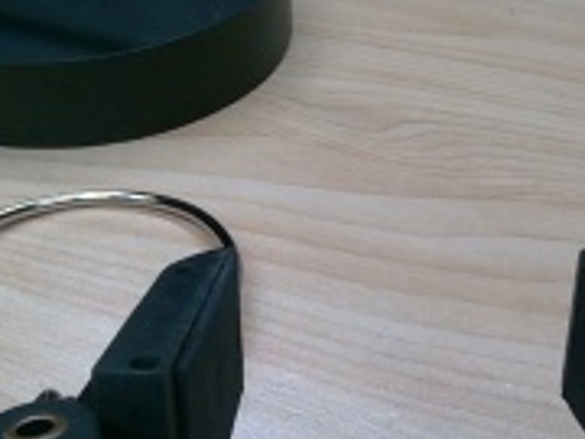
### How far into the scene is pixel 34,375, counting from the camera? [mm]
About 165 millimetres.

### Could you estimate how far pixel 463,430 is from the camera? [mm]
About 151 millimetres.

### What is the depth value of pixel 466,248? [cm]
About 19.4 centimetres.

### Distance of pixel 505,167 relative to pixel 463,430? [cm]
About 9.8 centimetres.

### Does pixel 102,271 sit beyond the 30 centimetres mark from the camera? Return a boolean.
False

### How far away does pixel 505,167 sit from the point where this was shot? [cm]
About 22.1 centimetres.

